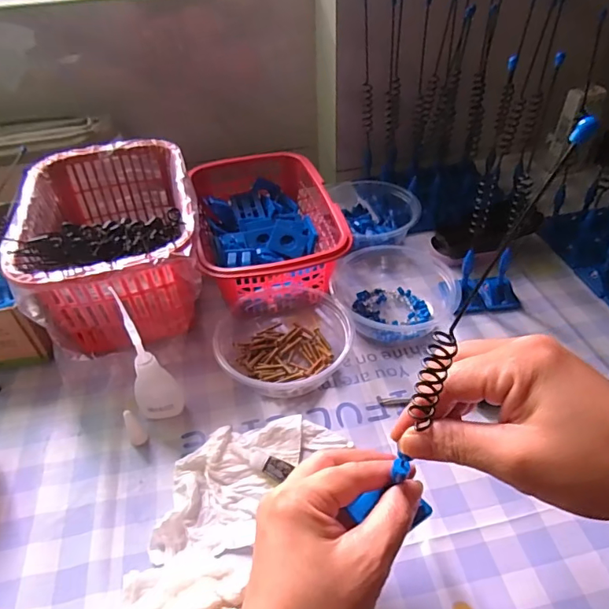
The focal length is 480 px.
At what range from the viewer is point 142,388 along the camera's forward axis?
0.372 m

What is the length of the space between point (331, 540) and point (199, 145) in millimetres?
628

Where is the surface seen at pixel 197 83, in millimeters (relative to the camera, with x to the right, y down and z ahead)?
(-161, -334, 719)

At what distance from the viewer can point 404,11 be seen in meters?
0.529

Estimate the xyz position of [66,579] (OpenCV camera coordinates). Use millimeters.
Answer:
(-155, 180, 311)

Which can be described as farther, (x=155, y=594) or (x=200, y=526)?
(x=200, y=526)

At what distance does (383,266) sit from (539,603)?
0.329 m

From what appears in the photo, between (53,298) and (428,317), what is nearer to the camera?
(53,298)

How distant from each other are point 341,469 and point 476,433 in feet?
0.247

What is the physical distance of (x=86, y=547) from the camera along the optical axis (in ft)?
1.063

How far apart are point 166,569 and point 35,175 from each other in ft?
1.300

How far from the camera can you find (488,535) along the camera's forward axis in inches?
12.53

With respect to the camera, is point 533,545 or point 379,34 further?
point 379,34

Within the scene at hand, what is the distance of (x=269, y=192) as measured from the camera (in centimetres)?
58.9

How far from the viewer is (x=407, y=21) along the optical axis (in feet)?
1.758

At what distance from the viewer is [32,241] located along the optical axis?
1.321 ft

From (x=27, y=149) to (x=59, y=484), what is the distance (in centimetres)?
37.9

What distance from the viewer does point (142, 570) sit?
31.1 centimetres

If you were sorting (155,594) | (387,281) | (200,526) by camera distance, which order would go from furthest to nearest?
(387,281) → (200,526) → (155,594)

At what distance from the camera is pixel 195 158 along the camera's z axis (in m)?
0.721

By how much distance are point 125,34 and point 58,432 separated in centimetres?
58.5

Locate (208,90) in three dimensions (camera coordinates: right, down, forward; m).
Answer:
(-0.144, -0.322, 0.718)

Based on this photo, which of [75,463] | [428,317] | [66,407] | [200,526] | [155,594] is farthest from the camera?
[428,317]
